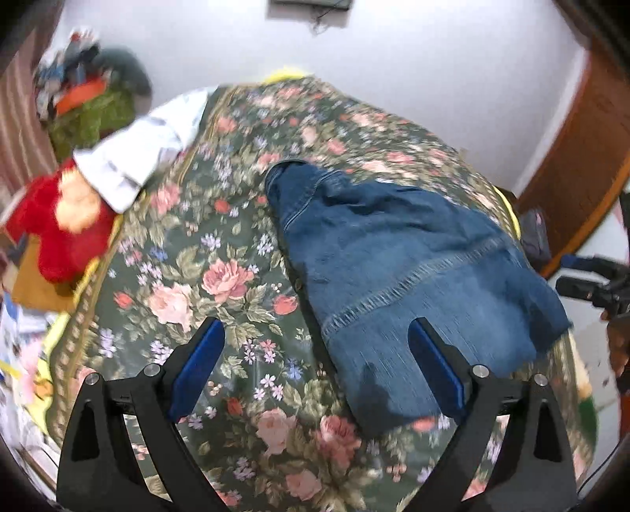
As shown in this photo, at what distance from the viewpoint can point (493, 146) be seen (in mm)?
1406

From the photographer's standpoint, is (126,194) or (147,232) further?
(126,194)

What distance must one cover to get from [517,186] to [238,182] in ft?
8.31

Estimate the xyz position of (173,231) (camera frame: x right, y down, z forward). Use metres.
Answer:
(-0.189, -0.029, 0.281)

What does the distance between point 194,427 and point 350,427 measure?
0.15 meters

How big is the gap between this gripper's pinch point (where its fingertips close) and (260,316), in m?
0.16

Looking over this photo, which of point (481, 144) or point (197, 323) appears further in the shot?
point (481, 144)

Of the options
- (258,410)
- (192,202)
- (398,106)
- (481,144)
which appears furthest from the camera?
(481,144)

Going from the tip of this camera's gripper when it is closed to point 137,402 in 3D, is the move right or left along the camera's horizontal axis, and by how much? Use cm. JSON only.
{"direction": "left", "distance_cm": 5.3}

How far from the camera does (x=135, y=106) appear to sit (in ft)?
3.33

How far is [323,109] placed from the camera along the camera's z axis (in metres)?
0.53

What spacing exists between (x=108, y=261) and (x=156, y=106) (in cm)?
148.5

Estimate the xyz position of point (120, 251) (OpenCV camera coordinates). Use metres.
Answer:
(-0.240, -0.003, 0.227)

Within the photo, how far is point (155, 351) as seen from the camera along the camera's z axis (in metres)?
0.19

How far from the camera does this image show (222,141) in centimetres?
41.3

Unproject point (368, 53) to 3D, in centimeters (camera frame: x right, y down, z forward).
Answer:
(29.2, -111.4, 98.1)

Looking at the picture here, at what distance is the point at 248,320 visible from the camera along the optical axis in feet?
0.86

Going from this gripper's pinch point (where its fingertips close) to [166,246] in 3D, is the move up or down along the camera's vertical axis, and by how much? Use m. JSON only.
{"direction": "up", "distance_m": 0.044}

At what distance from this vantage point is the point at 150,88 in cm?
94.7

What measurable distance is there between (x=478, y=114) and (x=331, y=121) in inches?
58.13

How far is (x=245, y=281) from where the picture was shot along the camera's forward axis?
290mm

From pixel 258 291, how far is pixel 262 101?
19.09 inches

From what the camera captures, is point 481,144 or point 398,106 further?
point 481,144

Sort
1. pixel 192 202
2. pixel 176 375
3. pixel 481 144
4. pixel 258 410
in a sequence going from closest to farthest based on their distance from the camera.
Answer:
1. pixel 176 375
2. pixel 258 410
3. pixel 192 202
4. pixel 481 144

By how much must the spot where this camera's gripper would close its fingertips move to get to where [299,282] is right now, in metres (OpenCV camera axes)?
(-0.021, 0.002, 0.176)

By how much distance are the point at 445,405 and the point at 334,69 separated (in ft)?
4.86

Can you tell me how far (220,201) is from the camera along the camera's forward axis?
33.3cm
